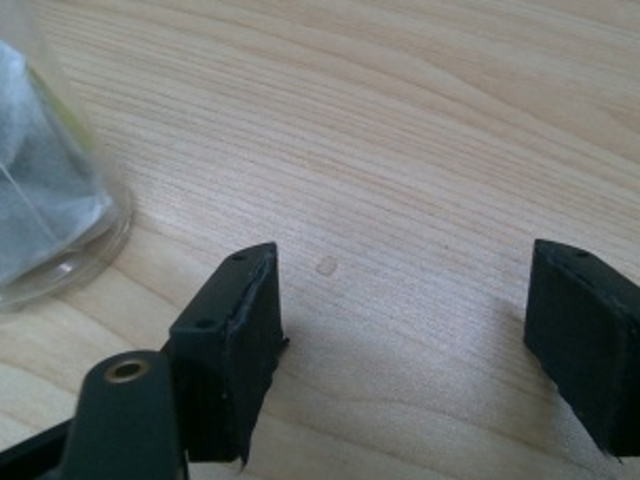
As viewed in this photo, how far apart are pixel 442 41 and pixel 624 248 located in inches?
3.68

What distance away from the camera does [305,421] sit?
0.323ft

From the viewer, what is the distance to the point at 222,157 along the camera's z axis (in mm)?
138

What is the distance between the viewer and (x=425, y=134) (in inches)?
5.40

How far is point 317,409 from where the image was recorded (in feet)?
0.327

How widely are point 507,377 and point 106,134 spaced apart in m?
0.133

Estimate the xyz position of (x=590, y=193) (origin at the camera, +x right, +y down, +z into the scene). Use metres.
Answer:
(0.076, -0.013, 0.121)

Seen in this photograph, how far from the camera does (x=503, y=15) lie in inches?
6.45

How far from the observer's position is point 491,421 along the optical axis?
0.094m

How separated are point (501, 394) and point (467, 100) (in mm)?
91

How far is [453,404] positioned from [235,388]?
0.173ft

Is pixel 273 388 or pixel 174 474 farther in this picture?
pixel 273 388

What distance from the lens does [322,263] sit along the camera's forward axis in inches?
4.64

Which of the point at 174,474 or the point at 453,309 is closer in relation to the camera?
the point at 174,474

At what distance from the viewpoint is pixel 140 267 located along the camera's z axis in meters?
0.122

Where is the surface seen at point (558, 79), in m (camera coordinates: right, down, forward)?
(0.079, -0.053, 0.145)

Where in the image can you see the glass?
[3,187]

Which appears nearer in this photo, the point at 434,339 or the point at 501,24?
the point at 434,339
